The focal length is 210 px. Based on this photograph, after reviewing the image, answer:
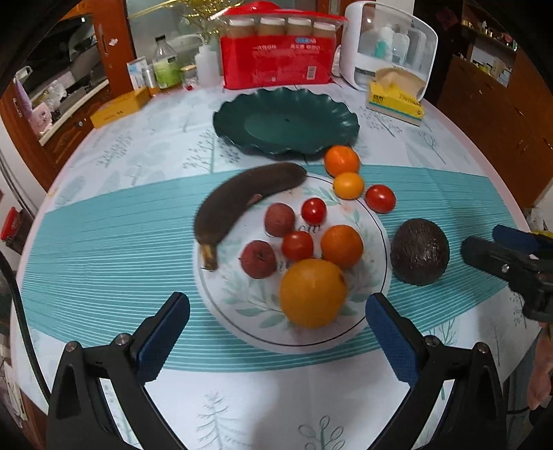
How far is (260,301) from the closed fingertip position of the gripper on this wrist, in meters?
0.054

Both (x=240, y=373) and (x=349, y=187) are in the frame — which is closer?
(x=240, y=373)

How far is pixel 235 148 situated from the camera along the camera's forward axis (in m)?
0.291

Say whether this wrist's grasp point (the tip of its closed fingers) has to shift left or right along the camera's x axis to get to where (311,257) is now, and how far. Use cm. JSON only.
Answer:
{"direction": "right", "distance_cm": 3.2}

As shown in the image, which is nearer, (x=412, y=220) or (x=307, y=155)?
(x=412, y=220)

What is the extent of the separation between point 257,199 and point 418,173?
10.12 inches

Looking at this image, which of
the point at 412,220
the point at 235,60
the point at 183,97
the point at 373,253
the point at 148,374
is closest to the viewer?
the point at 148,374

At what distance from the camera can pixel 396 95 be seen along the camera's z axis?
33.5 centimetres

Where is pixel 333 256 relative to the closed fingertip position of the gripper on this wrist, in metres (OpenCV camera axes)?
(0.049, -0.017, 0.043)

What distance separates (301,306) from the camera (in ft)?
0.450

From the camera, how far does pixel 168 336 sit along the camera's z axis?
0.081 meters

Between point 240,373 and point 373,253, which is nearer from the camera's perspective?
point 240,373

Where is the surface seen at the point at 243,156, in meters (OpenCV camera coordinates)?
(-0.044, -0.109, 0.281)

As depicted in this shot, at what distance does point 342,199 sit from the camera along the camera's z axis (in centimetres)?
23.9

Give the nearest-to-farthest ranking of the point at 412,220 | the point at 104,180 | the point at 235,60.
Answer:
the point at 412,220, the point at 104,180, the point at 235,60

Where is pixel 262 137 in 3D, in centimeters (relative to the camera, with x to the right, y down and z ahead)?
(-1.9, -14.7, 29.8)

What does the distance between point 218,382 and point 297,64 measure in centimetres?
60.2

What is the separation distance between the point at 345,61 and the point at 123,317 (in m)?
0.708

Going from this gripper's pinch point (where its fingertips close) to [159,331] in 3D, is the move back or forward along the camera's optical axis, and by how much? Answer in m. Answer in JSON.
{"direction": "back", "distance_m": 0.057}

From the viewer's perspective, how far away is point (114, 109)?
391 millimetres

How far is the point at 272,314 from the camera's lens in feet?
0.564

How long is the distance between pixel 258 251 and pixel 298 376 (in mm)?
110

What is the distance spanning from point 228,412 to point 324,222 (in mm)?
200

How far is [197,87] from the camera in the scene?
0.471m

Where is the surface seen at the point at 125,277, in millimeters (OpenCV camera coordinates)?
(-162, 47, 185)

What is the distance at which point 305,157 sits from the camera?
279mm

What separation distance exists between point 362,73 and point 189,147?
0.478 meters
